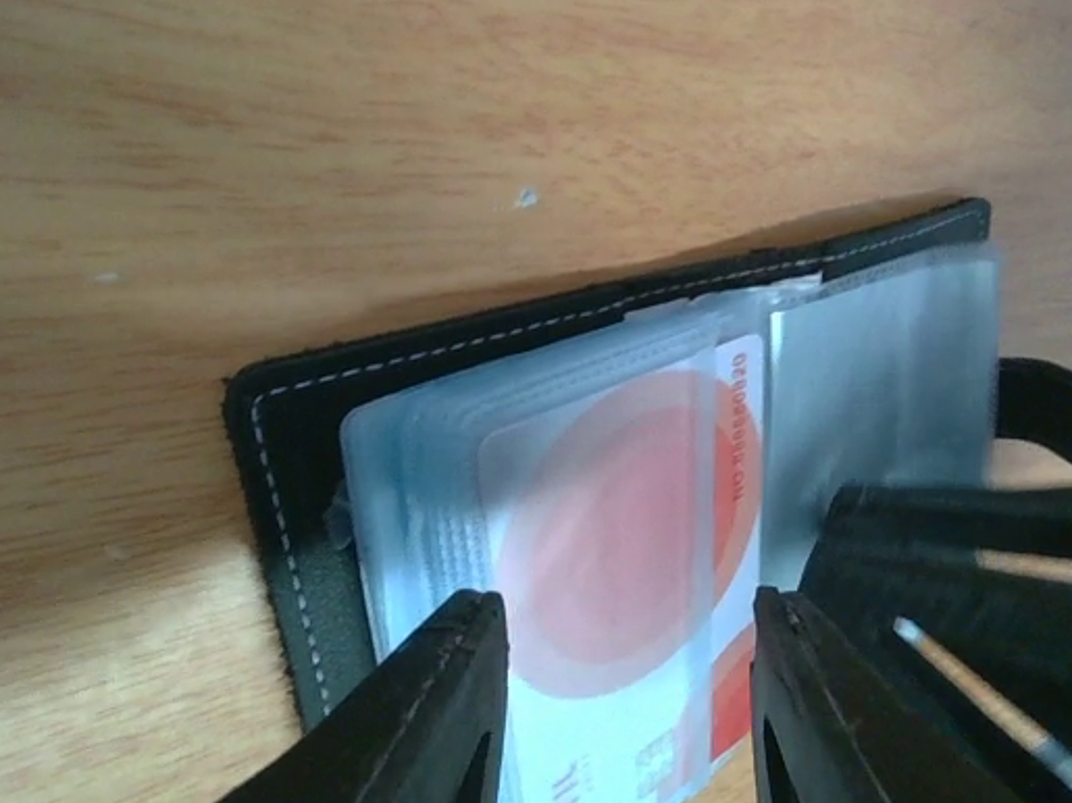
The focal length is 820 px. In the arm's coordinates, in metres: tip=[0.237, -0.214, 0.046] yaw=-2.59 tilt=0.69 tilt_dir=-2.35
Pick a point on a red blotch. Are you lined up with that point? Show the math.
Red blotch: at (631, 531)
Spot straight below the gripper: (531, 556)
Error right in the image ≈ 0.018 m
Error up in the image ≈ -0.003 m
Image right, in the arm's axes = (cos(yaw), sin(yaw)) = (cos(-2.59), sin(-2.59)) = (-0.852, -0.524)
Image up, in the arm's axes = (-sin(yaw), cos(yaw)) = (0.524, -0.852)
Move = error right * image right + error up * image up = 0.018 * (-0.852, -0.524) + (-0.003) * (0.524, -0.852) = (-0.017, -0.007) m
New position = tip + move = (0.237, -0.214) + (-0.017, -0.007) = (0.220, -0.221) m
Distance to move = sqrt((-0.017)^2 + (-0.007)^2) = 0.018 m
Lined up (within 0.02 m)? 0.018 < 0.02, so yes
